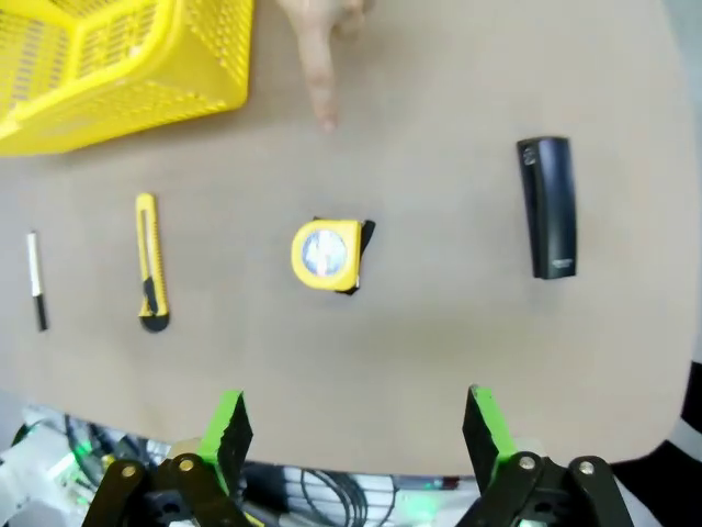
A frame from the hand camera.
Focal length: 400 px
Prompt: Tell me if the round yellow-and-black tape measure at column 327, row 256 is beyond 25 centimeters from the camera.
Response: yes

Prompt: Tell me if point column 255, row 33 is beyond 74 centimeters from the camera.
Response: no

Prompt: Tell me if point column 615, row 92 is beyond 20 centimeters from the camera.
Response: yes

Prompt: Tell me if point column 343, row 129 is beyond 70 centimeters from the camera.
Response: no

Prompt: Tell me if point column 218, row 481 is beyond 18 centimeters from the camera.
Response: no

